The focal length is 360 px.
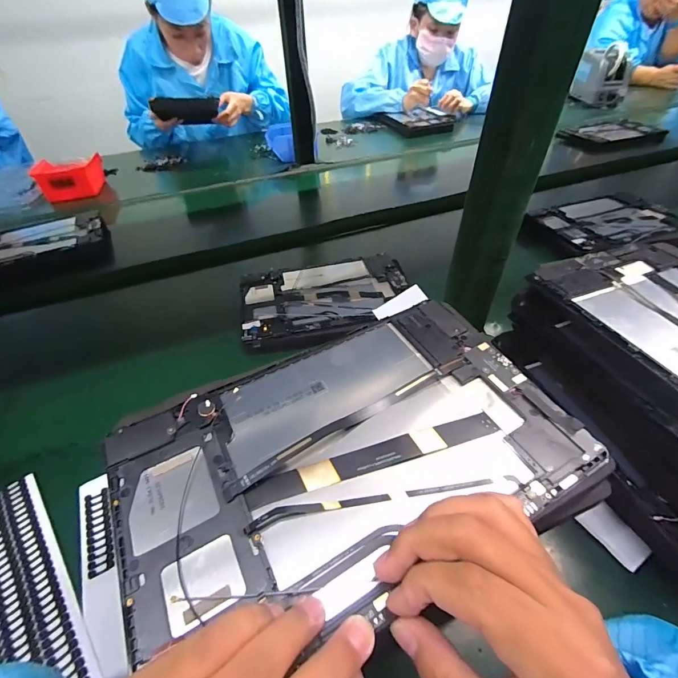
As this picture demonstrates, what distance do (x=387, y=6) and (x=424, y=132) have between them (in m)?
0.506

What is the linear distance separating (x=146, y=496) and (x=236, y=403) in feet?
0.217

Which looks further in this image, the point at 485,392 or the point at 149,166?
the point at 149,166

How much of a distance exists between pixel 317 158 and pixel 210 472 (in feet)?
3.041

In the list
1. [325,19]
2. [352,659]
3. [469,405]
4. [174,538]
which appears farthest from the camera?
[325,19]

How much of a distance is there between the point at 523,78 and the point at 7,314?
0.887 meters

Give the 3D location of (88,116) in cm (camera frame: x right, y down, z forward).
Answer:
(-127.6, -113.1, 180.4)

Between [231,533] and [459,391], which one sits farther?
[459,391]

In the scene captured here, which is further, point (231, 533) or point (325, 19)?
point (325, 19)

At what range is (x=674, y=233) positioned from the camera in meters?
0.616

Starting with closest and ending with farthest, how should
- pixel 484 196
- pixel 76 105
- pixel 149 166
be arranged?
pixel 484 196, pixel 149 166, pixel 76 105

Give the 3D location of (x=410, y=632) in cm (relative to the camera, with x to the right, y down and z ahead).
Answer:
(2.7, 11.3, 13.8)

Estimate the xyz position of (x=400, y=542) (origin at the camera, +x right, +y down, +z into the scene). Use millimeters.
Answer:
(25, 84, 148)

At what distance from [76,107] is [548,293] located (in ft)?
7.669

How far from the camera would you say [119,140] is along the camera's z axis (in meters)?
1.938

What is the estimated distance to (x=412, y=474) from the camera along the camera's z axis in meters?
0.189

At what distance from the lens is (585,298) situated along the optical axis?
303mm

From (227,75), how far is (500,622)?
137.7 cm

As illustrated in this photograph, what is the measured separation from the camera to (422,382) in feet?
0.745

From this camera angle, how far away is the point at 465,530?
0.139 metres

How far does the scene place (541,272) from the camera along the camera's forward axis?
0.329 metres

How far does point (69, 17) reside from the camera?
1557 mm

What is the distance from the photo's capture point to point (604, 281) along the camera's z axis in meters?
0.320
